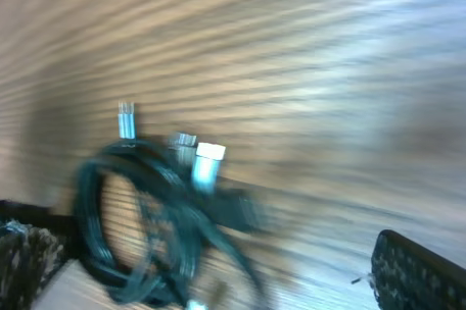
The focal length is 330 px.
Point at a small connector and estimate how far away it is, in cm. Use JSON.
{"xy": [127, 106], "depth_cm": 21.0}
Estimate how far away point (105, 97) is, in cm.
21.9
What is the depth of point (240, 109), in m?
0.17
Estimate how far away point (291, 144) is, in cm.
15.9
